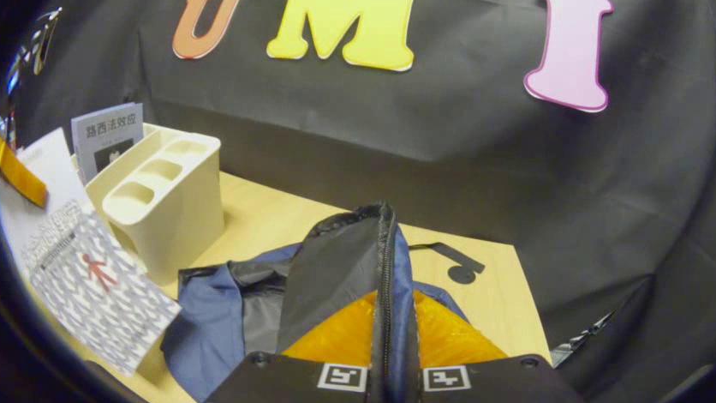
I'd like the distance from the camera to the spot at pixel (351, 26). -> 46.6 centimeters
Next: depth of the spot at pixel (270, 129) minus depth of the spot at pixel (344, 345). -> 52.3 centimeters
Need the closer of the spot at pixel (531, 3) and the spot at pixel (553, 332) to the camera. -> the spot at pixel (531, 3)
Is the spot at pixel (474, 213) less than 100 centimeters from the camera? -> yes
